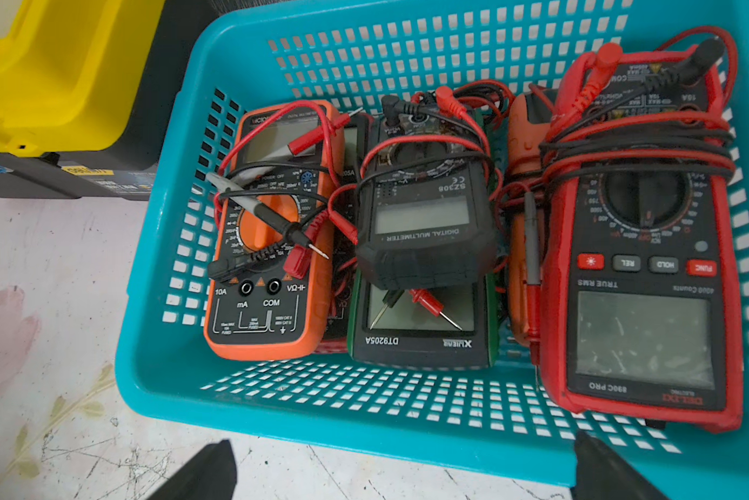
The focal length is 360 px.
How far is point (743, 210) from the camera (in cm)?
17.7
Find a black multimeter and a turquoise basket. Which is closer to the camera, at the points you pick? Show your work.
Black multimeter: pixel (425, 209), depth ≈ 17.9 cm
Turquoise basket: pixel (508, 24), depth ≈ 24.3 cm
Compare the depths: 17.9 < 24.3
Closer to the camera: black multimeter
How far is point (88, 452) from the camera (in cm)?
32.7
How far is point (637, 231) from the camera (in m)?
0.175
